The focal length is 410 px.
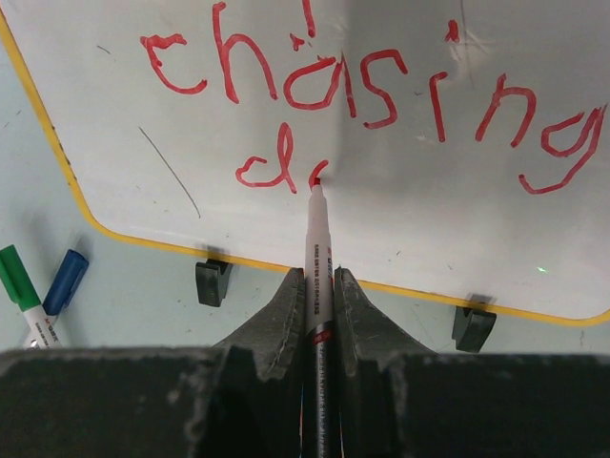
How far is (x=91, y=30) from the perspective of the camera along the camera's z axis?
6.40 inches

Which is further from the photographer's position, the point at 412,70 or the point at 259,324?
the point at 412,70

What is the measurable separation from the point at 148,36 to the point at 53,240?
0.181m

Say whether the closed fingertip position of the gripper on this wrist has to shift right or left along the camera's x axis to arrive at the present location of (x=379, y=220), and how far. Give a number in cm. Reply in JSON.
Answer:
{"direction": "right", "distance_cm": 3.2}

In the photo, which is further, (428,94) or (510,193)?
(510,193)

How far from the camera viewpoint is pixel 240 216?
0.732 ft

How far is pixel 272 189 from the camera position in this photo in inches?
8.12

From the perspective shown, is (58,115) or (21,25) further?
(58,115)

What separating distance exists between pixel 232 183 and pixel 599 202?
172 mm

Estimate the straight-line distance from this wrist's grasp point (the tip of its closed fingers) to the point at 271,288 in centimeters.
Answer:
12.0

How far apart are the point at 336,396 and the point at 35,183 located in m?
0.279

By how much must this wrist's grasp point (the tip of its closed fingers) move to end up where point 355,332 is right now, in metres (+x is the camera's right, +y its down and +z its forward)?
(0.004, 0.004, -0.063)

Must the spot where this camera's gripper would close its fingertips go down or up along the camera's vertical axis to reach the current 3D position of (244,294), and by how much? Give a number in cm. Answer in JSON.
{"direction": "down", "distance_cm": 2.4}

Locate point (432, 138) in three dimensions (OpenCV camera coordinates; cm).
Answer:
(5.4, -3.8, 17.2)

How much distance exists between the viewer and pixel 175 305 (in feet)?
0.881

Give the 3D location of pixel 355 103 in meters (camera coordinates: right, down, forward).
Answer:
(0.021, -0.051, 0.167)

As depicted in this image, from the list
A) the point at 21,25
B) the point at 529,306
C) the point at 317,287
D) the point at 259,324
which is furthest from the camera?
the point at 529,306

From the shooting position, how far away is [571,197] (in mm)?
180

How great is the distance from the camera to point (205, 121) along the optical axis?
7.26 inches

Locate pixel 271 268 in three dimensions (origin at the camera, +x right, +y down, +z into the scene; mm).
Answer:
(-20, 24, 246)

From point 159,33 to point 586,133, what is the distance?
172mm

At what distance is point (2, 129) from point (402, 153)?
0.918 feet

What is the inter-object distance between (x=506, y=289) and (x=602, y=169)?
0.280 feet

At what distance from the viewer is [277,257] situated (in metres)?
0.242

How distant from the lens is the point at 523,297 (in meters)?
0.228

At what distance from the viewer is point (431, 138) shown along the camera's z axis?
172 millimetres

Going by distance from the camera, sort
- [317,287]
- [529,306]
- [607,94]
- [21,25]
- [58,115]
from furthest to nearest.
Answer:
[529,306] > [58,115] > [21,25] > [607,94] > [317,287]
